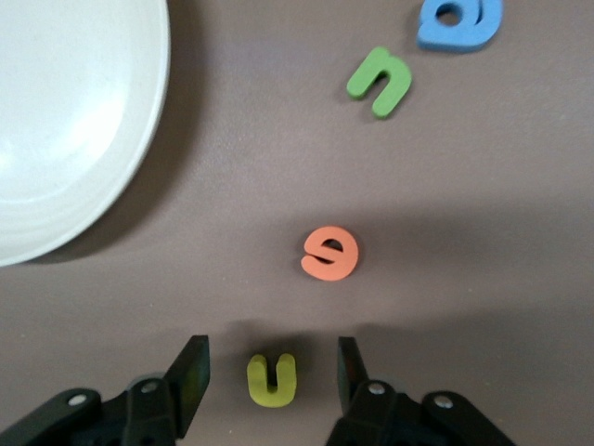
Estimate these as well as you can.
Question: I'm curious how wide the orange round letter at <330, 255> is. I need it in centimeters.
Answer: 2.6 centimeters

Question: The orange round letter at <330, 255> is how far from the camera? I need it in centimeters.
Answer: 16.7 centimeters

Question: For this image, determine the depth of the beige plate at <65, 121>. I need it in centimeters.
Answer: 17.8 centimeters

